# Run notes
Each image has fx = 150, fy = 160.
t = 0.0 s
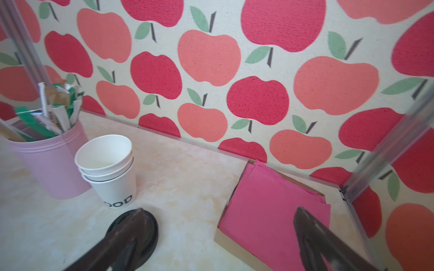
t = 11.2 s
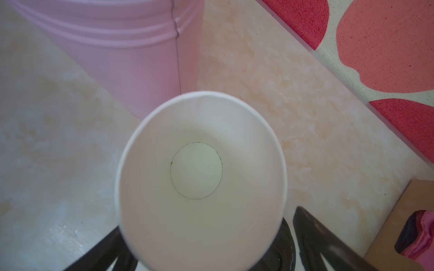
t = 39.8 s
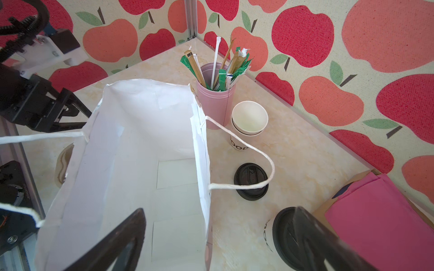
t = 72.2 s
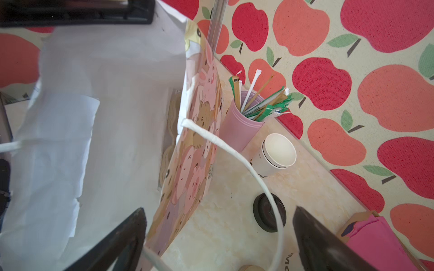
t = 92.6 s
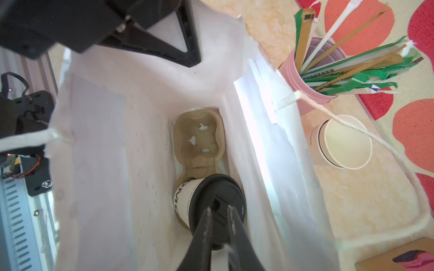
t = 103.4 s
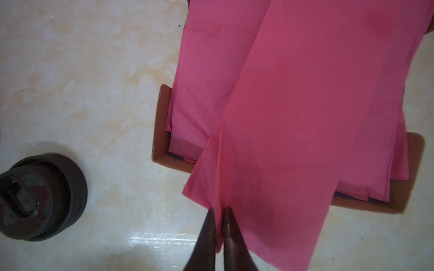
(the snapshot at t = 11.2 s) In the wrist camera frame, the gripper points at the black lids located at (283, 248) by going down.
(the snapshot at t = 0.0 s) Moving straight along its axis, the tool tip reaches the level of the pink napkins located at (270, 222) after 14.1 centimetres.
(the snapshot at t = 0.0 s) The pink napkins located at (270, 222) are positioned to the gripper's right.
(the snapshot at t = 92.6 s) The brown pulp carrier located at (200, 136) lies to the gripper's left.
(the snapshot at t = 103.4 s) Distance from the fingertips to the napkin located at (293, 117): 8.9 centimetres.
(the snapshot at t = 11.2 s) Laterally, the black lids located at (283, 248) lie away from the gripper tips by 7.3 centimetres to the right.
